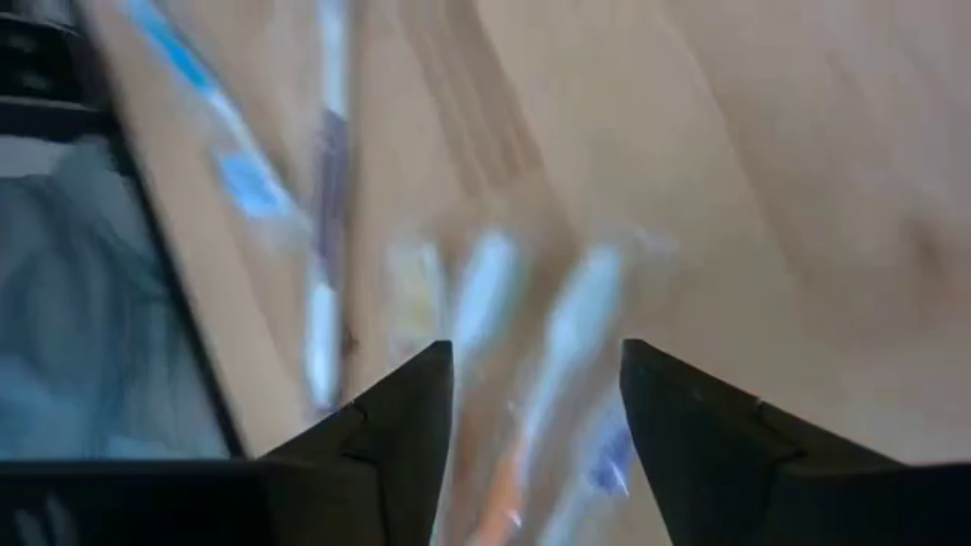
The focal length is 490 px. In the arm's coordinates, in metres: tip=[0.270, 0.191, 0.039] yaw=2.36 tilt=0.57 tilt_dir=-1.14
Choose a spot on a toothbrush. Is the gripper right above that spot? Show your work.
Toothbrush: at (584, 311)
Where the gripper would land: (577, 330)
Offset right in the image ≈ 0.001 m
Offset up in the image ≈ 0.006 m
Image right, in the arm's axes = (cos(yaw), sin(yaw)) = (cos(2.36), sin(2.36)) = (-0.710, 0.704)
Image up, in the arm's axes = (-sin(yaw), cos(yaw)) = (-0.704, -0.710)
Move = offset right · image right + offset up · image up = 0.001 · (-0.710, 0.704) + 0.006 · (-0.704, -0.710) = (-0.005, -0.004) m
New position = tip + move = (0.270, 0.191) + (-0.005, -0.004) = (0.265, 0.187) m
Distance to move = √((-0.005)² + (-0.004)²) = 0.006 m
Lined up (within 0.02 m)? 0.006 < 0.02, so yes
